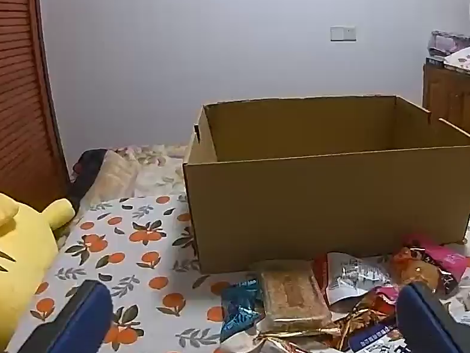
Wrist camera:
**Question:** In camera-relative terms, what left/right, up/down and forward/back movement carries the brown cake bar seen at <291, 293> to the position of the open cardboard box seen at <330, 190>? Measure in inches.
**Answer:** right by 1.5, then up by 3.4, then forward by 1.0

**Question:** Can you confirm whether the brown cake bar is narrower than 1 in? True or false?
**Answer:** false

